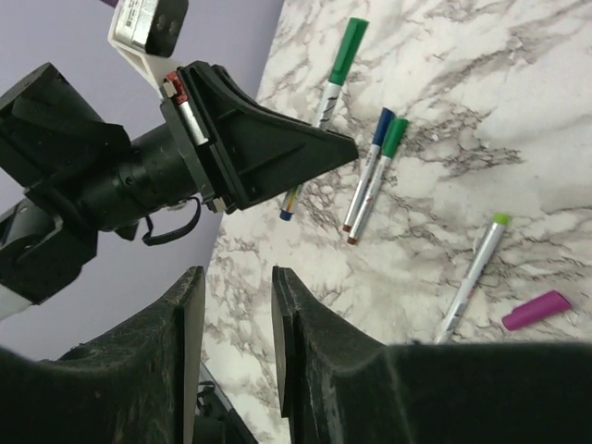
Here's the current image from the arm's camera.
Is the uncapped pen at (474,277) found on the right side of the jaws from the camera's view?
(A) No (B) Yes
(B) Yes
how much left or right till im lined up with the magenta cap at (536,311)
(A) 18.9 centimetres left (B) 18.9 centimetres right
(B) 18.9 centimetres right
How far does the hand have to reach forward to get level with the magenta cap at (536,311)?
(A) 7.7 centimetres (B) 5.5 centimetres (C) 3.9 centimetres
(C) 3.9 centimetres
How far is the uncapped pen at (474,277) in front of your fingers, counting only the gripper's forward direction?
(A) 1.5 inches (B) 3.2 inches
(B) 3.2 inches
